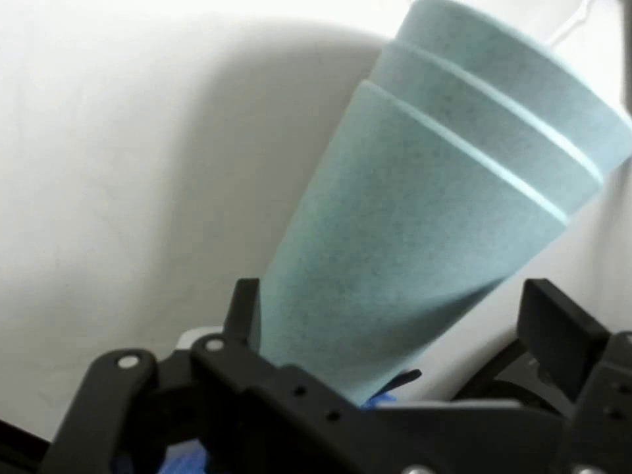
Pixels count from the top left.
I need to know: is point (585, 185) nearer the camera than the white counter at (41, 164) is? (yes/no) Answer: Yes
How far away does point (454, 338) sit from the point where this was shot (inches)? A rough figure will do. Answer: Measured from the camera, point (454, 338) is 10 in away.
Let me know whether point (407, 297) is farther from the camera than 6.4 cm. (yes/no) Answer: Yes
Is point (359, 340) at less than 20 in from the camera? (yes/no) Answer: Yes
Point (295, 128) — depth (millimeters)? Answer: The distance between the lens and point (295, 128) is 212 mm.
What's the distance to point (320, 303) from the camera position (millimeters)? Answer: The distance from the camera to point (320, 303) is 165 mm.
